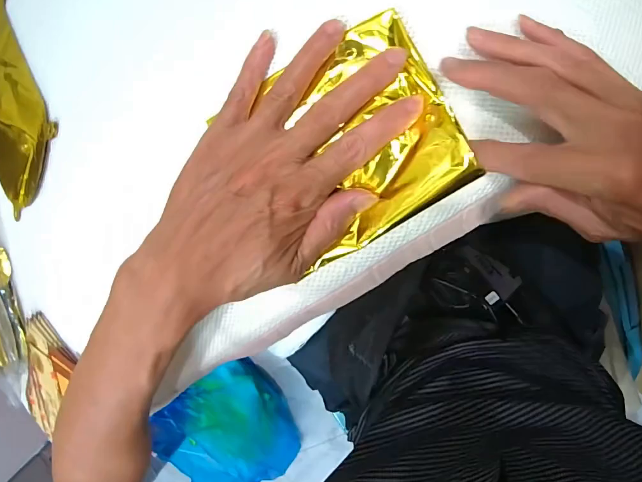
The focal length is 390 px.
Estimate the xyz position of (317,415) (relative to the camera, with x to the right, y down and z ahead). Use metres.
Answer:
(-0.025, 0.521, 1.100)

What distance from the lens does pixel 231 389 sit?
3.290 ft

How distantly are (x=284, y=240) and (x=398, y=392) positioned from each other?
214 mm

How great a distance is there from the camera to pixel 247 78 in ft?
0.736

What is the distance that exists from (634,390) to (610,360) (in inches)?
3.99

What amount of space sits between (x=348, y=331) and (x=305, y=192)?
0.865 feet

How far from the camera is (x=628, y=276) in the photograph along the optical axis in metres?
0.463

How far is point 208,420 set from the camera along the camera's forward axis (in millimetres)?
972

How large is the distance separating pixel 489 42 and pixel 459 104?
4.2cm

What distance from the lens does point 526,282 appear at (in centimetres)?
37.8

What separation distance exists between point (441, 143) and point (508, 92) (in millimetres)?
46

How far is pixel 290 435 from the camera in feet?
3.431

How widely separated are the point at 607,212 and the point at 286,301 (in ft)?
0.684

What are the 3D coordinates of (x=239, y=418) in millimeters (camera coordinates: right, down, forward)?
(-238, 475, 984)

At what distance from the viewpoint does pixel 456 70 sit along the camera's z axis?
0.186m

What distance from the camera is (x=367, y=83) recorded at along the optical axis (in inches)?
8.05

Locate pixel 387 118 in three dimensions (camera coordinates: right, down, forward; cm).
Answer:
(3.5, -6.9, 20.9)

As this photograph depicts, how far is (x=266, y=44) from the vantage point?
0.725 ft
